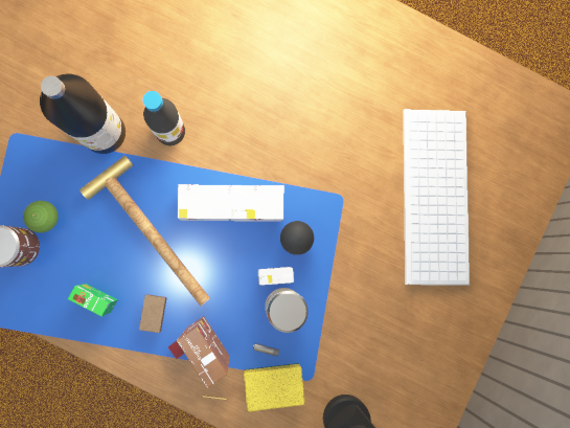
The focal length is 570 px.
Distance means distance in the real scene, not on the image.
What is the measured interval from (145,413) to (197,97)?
1095 mm

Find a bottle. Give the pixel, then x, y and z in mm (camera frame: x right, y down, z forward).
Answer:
(163, 118), at (-209, -164, 969)

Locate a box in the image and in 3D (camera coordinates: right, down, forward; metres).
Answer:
(153,313), at (-0.252, 0.190, 1.083)

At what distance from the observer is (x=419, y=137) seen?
3.798 feet

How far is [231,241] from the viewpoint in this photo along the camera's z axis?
3.703 feet

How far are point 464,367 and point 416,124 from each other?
50.2cm

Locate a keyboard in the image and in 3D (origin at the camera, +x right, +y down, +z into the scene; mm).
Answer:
(435,198), at (306, -32, 1151)

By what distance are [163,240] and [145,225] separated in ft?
0.15

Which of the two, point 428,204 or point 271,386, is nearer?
point 271,386

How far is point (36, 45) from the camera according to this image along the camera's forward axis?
1.13 m

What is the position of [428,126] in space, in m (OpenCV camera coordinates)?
(0.294, -0.180, 1.161)

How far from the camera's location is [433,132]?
116.1cm

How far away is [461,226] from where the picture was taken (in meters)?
1.15

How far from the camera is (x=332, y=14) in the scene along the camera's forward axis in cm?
118.1

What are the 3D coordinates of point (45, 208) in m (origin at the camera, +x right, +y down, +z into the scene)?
(-0.450, -0.010, 1.057)

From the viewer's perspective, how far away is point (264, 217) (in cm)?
106.5

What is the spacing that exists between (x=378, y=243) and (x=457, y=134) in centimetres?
27.8

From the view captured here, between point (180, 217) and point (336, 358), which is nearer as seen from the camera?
point (180, 217)

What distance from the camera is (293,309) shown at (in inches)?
40.10

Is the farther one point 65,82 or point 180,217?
point 180,217
